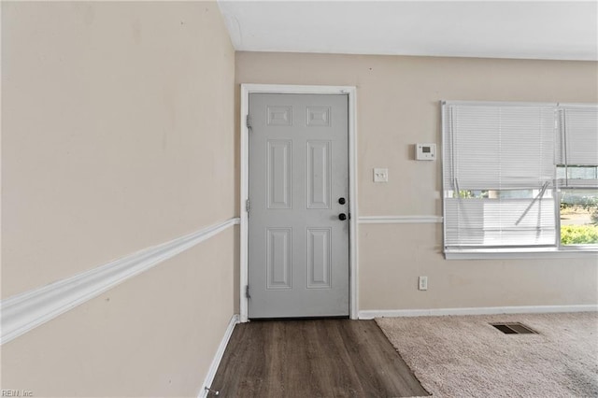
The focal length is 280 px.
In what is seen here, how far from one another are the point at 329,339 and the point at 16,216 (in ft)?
6.92

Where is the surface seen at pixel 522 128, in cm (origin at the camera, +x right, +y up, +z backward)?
(208, 66, -261)

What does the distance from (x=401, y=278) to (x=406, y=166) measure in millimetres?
1028

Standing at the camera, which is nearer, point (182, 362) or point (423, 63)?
point (182, 362)

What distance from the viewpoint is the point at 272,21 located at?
2078mm

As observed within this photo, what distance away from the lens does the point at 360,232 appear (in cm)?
254

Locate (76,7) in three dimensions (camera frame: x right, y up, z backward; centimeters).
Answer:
(-46, 40, -58)

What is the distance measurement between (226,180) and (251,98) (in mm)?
846

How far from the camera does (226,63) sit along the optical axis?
85.0 inches

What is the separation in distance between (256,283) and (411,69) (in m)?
2.41

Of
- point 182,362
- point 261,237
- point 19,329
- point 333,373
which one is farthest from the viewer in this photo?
point 261,237

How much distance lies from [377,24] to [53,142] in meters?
2.27

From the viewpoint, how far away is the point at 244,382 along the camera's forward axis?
1648 mm

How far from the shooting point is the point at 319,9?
194 centimetres

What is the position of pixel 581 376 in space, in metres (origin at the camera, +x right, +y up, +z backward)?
(1.71, -1.08, -1.70)

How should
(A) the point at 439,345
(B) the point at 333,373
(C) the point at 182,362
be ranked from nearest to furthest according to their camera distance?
(C) the point at 182,362 < (B) the point at 333,373 < (A) the point at 439,345

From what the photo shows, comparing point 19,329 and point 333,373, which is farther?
point 333,373

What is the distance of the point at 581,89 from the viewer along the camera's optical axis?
269 cm

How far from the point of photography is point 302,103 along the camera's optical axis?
2.51 metres

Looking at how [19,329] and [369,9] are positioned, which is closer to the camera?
[19,329]

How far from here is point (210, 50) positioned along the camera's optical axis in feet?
5.49

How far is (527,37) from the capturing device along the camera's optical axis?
232 centimetres

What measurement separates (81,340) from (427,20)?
2.62 meters
